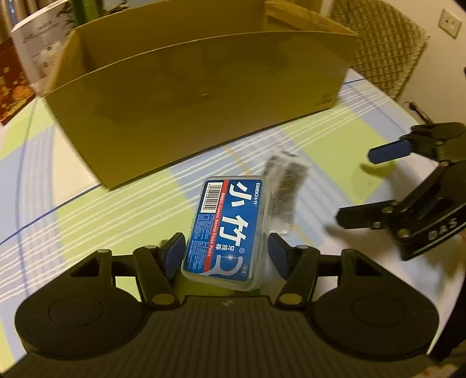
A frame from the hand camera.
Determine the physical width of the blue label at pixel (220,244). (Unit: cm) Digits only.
4.0
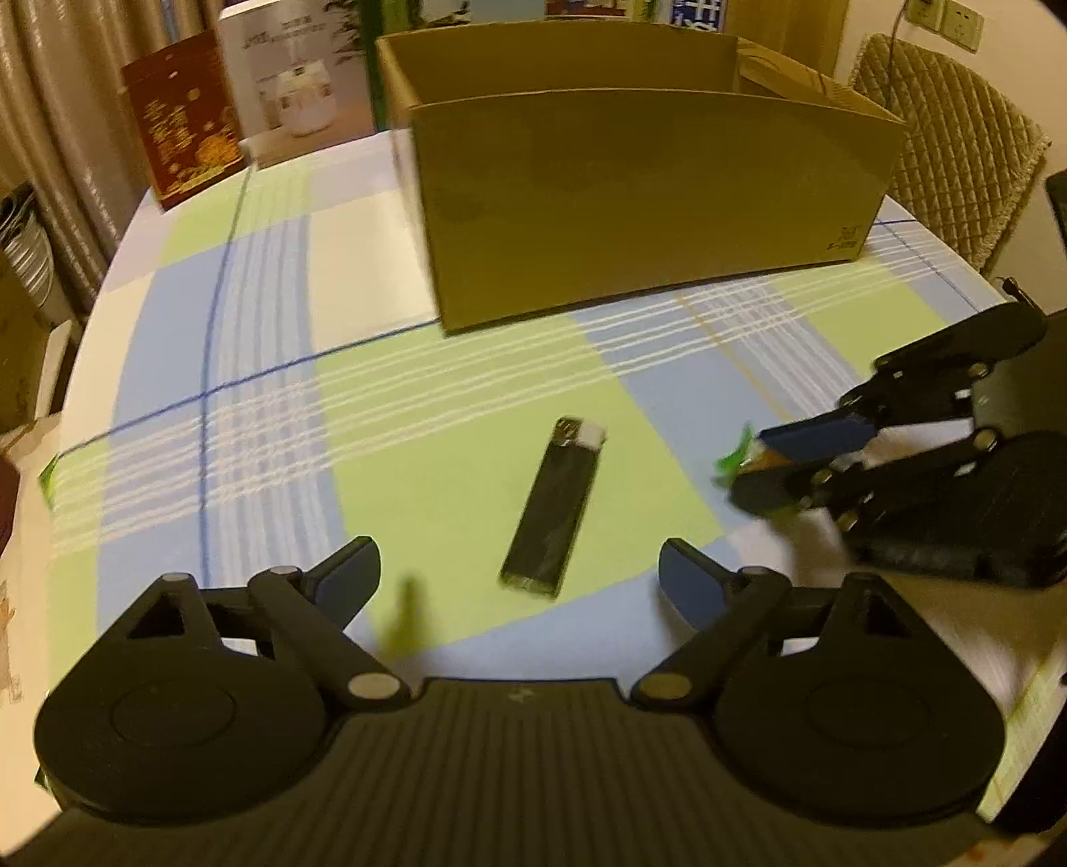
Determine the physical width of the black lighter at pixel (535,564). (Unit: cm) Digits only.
2.2
